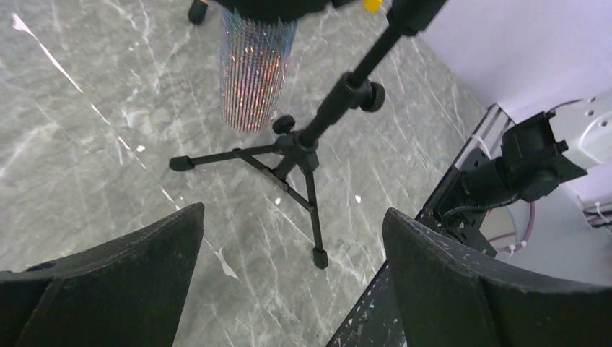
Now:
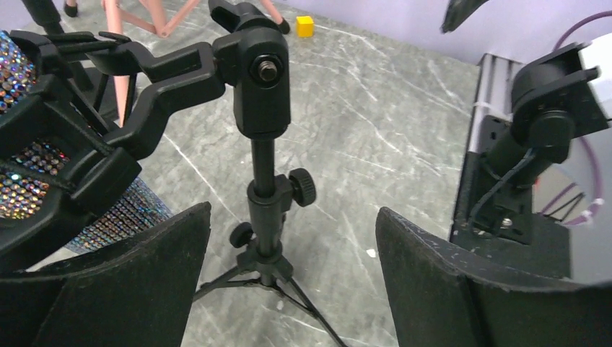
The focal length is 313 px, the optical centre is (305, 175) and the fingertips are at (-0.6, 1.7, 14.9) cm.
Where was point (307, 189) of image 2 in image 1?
[379, 100]
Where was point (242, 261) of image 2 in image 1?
[280, 142]
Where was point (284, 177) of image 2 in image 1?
[369, 82]
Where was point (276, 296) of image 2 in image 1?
[279, 190]
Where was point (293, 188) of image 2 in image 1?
[369, 94]
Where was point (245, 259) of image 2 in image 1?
[284, 141]
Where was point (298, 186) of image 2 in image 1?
[374, 94]
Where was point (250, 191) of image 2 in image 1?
[344, 77]
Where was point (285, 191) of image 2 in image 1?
[367, 91]
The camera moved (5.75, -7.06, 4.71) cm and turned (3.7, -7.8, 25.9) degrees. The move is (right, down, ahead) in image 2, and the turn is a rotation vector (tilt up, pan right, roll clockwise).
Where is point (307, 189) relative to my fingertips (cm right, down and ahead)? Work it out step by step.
Match in image 1: (379, 100)
Lens distortion: small
Corrected for the turn = (379, 100) rotated by (-3.7, 7.8, -25.9) degrees = (385, 84)
Shift in y = 84 - 189 = -105 px
Pixels from centre = 84 - 175 = -91 px
Depth = (focal length · move down - pixels from centre · move ahead) / shift = (313 · (-7.06) - (-91) · 4.71) / (-105) = (-2209.78 - (-428.61)) / (-105) = -1781.17 / (-105) = 17.0 cm
Right of the camera = (x - centre x) · depth / focal length = (307 - 305) · 17.0 / 313 = 0.1 cm
Down from the camera = (y - centre y) · depth / focal length = (189 - 175) · 17.0 / 313 = 0.8 cm
Offset = (right, down, depth) - fingertips = (0.1, 0.8, 17.0) - (-0.6, 1.7, 14.9) = (0.7, -0.9, 2.1) cm
Between the fingers? no
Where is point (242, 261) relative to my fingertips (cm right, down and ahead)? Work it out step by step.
Match in image 1: (280, 142)
Lens distortion: small
Corrected for the turn = (280, 142) rotated by (-3.7, 7.8, -25.9) degrees = (314, 166)
Shift in y = 166 - 261 = -95 px
Pixels from centre = 166 - 175 = -9 px
Depth = (focal length · move down - pixels from centre · move ahead) / shift = (313 · (-7.06) - (-9) · 4.71) / (-95) = (-2209.78 - (-42.39)) / (-95) = -2167.39 / (-95) = 22.8 cm
Right of the camera = (x - centre x) · depth / focal length = (242 - 305) · 22.8 / 313 = -4.6 cm
Down from the camera = (y - centre y) · depth / focal length = (261 - 175) · 22.8 / 313 = 6.3 cm
Offset = (right, down, depth) - fingertips = (-4.6, 6.3, 22.8) - (-0.6, 1.7, 14.9) = (-4.0, 4.6, 7.9) cm
Between the fingers? no
